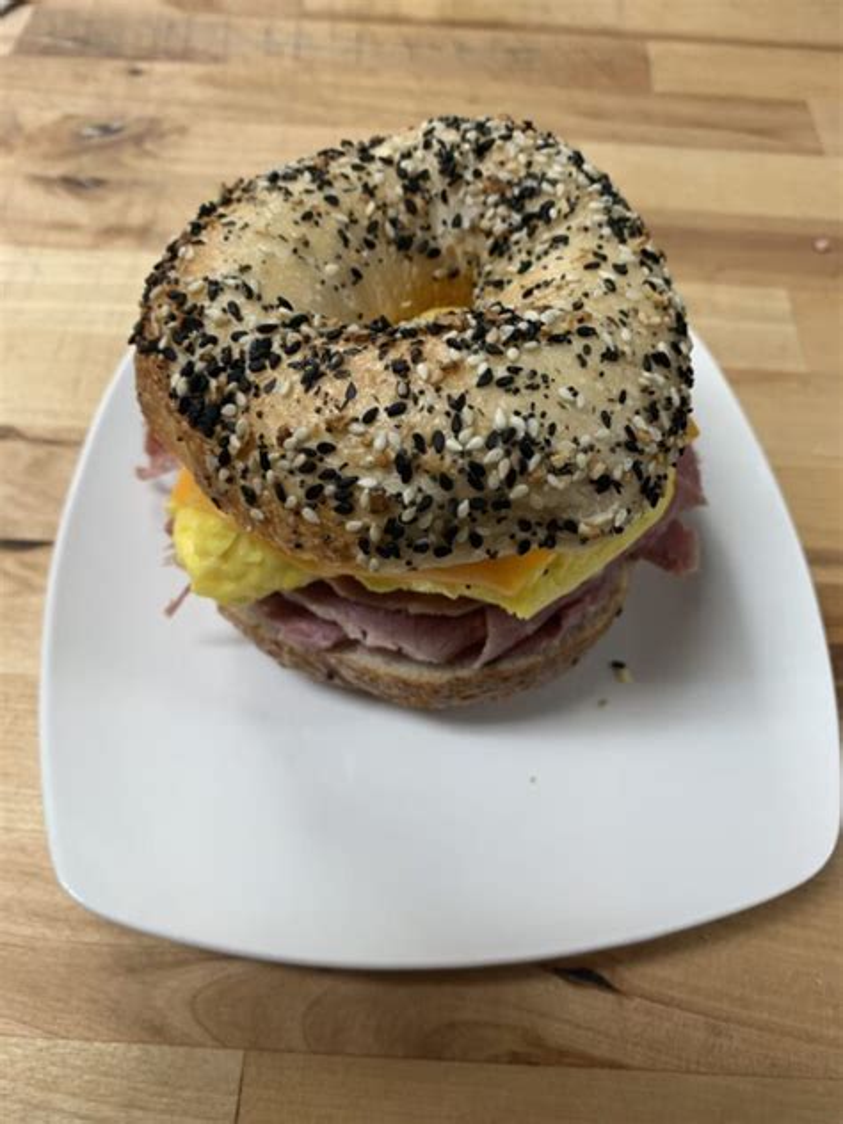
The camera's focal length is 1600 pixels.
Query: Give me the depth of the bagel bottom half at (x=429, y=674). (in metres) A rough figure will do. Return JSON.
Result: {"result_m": 0.35}
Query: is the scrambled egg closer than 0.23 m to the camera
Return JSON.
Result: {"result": false}
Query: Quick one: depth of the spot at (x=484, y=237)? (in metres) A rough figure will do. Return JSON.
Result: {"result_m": 0.36}
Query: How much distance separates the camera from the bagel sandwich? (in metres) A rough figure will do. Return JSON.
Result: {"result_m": 0.32}
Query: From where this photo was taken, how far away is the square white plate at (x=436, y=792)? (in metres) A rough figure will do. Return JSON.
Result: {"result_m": 0.35}
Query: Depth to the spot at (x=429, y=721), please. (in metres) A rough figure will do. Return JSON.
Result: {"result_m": 0.36}
